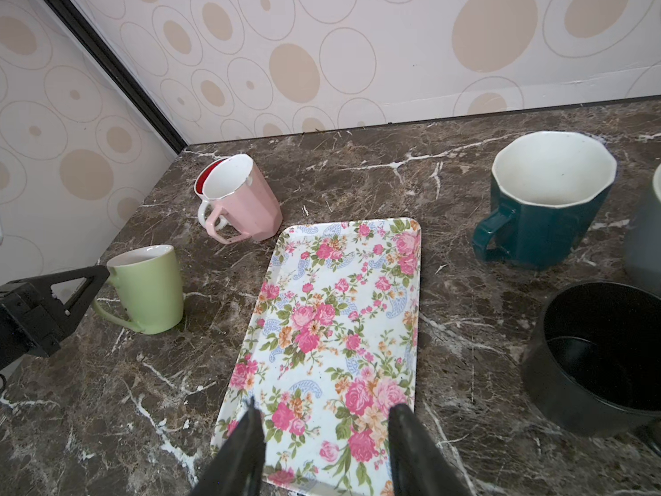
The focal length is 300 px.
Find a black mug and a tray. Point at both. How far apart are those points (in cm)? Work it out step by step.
Black mug: pixel (619, 369), depth ≈ 24.4 cm
Tray: pixel (326, 365), depth ≈ 33.9 cm
Difference across the image ≈ 24.2 cm
Depth difference = 33.9 − 24.4 = 9.5 cm
Straight-line distance = √(difference across the image² + depth difference²) = √(24.2² + 9.5²) = 26.0 cm
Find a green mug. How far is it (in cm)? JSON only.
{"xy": [145, 278], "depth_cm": 39.1}
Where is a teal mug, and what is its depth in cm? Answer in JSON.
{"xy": [554, 168], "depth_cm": 26.6}
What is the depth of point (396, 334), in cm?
33.0
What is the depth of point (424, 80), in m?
0.501
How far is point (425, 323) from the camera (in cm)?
32.8
